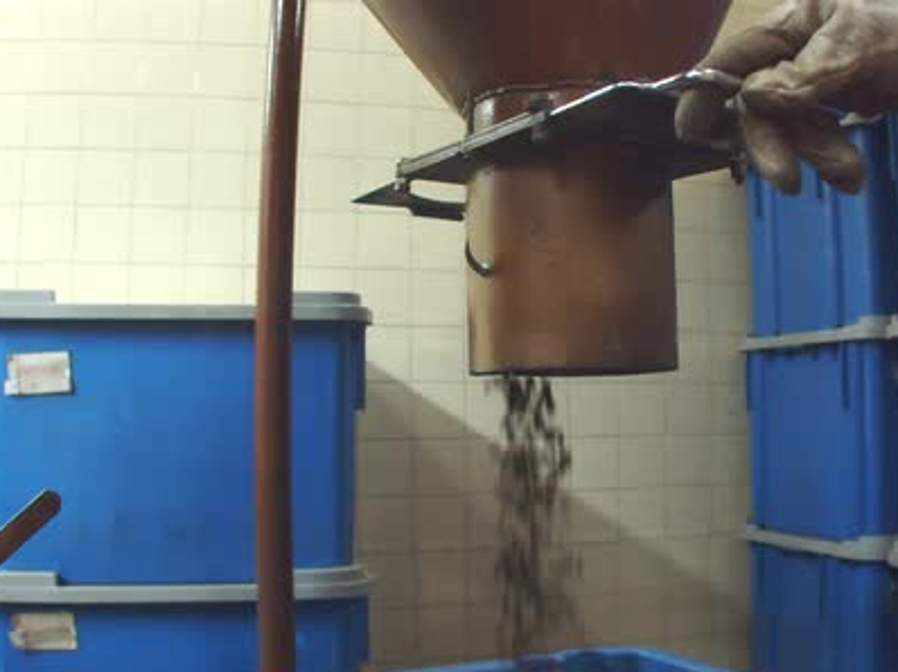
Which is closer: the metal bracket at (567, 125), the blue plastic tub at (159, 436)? the metal bracket
